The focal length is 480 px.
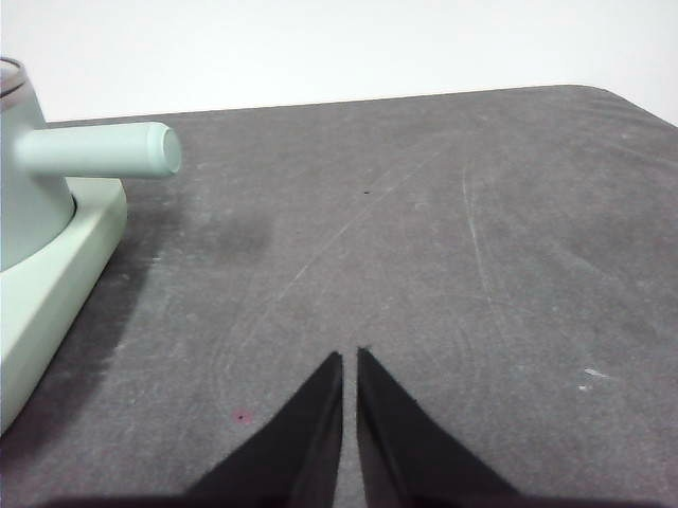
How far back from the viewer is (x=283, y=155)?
21.06 inches

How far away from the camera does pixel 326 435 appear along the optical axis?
90mm

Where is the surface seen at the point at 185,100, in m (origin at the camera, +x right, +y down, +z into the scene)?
(-0.225, -0.213, 0.668)

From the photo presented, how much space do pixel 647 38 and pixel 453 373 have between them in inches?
25.73

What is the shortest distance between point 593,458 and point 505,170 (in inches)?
12.34

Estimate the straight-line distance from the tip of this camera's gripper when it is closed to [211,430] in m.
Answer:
0.15

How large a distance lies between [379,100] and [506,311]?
46.2 centimetres

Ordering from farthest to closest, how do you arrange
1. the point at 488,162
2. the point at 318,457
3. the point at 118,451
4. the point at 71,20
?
the point at 71,20 → the point at 488,162 → the point at 118,451 → the point at 318,457

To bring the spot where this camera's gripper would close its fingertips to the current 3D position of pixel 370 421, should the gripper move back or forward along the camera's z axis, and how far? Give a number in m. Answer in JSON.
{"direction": "back", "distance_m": 0.029}

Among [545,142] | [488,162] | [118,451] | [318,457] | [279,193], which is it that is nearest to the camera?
[318,457]

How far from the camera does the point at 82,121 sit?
25.82 inches

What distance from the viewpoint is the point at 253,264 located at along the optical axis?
361 millimetres

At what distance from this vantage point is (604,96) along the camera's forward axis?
65.9 centimetres

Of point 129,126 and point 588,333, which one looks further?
point 588,333

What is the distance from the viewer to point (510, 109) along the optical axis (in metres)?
0.63

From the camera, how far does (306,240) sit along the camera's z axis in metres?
0.39

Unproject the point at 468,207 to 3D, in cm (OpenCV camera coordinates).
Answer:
(10.7, -3.9, 42.1)

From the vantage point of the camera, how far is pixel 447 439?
0.262 feet

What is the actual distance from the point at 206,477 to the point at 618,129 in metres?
0.62

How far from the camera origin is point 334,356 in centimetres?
11.7

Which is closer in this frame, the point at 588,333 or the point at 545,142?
the point at 588,333

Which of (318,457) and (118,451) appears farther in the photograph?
(118,451)

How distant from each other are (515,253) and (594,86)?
479mm

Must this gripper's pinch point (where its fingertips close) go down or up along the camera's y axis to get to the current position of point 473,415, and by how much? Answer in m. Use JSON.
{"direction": "down", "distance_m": 0.054}

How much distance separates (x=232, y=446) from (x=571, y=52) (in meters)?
0.69

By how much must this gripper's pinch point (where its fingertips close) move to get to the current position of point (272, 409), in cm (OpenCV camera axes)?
(-4.0, 5.3, 12.9)

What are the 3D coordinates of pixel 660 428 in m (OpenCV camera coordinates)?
(0.153, 0.086, 0.234)
